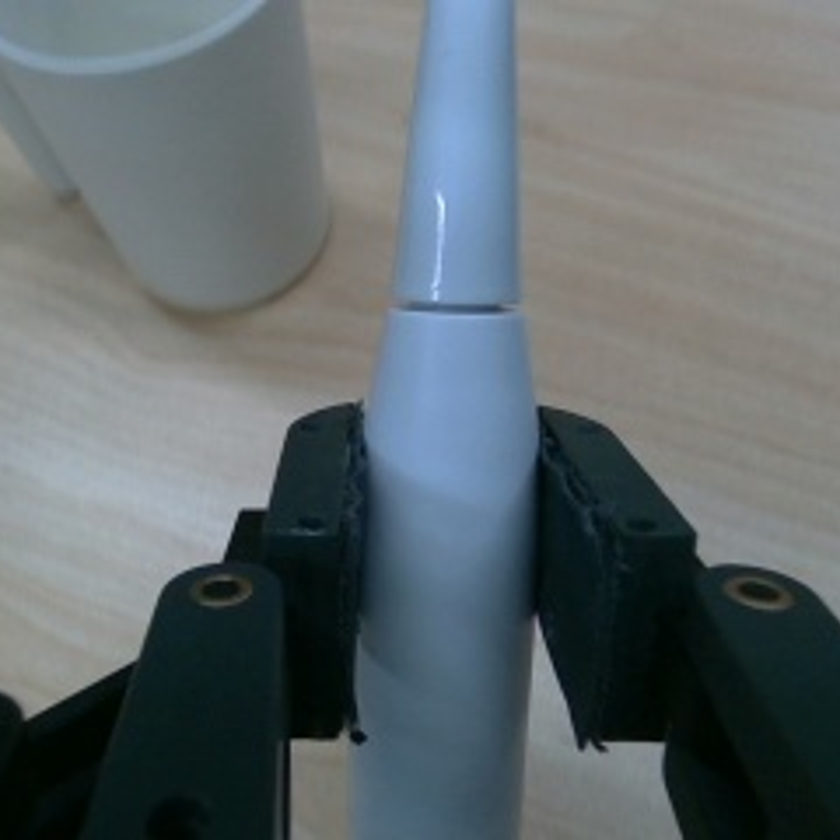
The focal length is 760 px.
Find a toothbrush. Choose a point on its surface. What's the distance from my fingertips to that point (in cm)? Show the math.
Where the fingertips would meet: at (436, 463), depth ≈ 11.2 cm
Toothbrush: at (453, 407), depth ≈ 8.7 cm
Ahead = object depth - fingertip depth = 8.7 - 11.2 = -2.5 cm
Right of the fingertips ≈ 0.0 cm
Down from the fingertips ≈ -0.8 cm
Total distance = sqrt(ahead^2 + right^2 + down^2) = sqrt((-2.5)^2 + 0.0^2 + (-0.8)^2) = 2.6 cm
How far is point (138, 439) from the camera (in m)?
0.229
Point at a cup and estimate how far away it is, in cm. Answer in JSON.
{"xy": [148, 96], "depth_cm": 16.4}
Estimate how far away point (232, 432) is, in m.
0.227
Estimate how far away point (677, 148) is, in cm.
26.0
